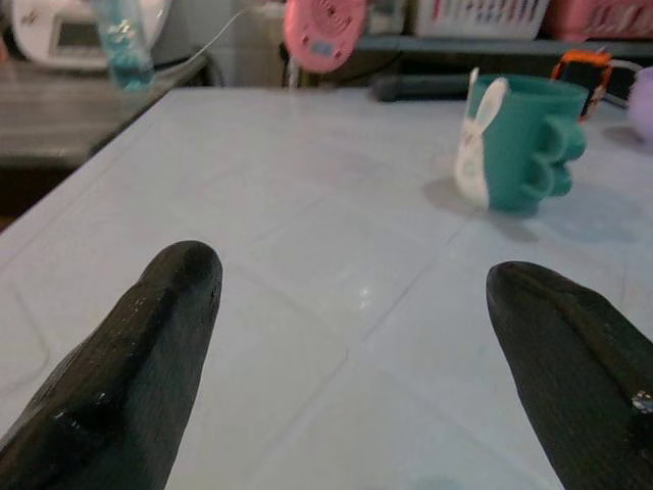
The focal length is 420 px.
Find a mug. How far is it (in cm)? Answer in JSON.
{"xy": [522, 142], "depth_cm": 27.9}
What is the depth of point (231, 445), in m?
0.162
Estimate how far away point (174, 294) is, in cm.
7.5
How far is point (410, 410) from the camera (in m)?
0.178
